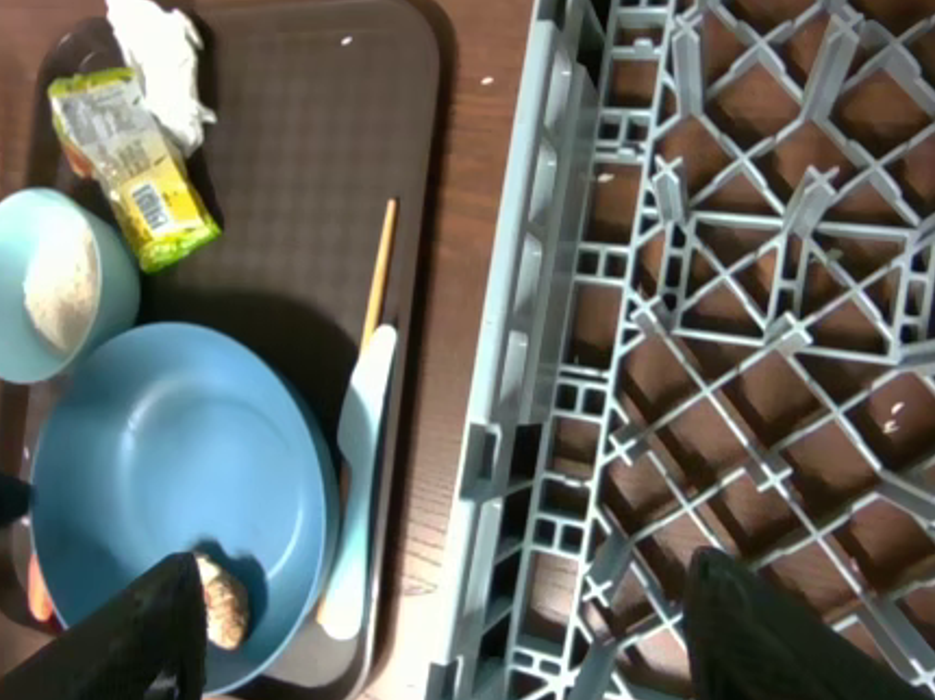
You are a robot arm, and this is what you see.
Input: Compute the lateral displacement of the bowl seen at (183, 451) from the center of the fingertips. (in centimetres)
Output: left by 16.6
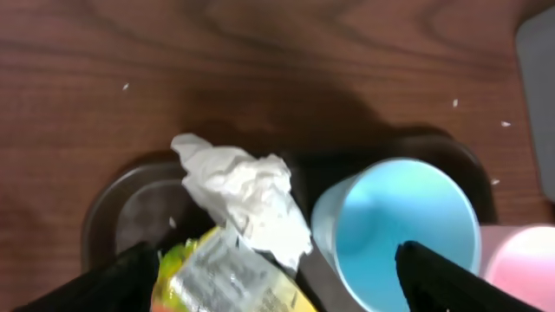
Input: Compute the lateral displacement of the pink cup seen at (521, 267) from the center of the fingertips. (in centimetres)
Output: right by 13.2
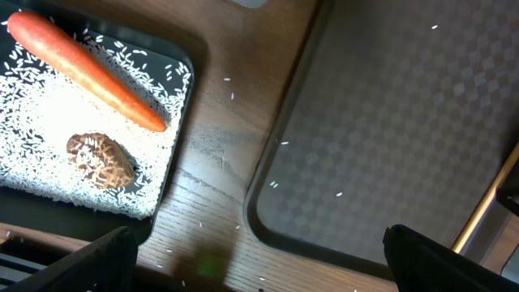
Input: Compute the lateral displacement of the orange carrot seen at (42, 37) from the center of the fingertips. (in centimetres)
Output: left by 17.3
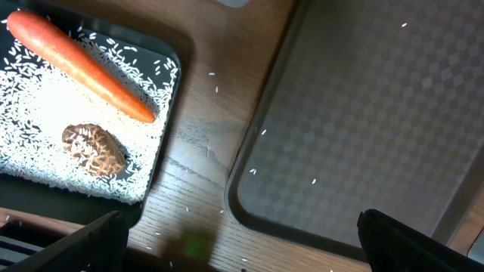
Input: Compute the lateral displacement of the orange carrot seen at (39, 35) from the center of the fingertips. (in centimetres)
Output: left by 17.3
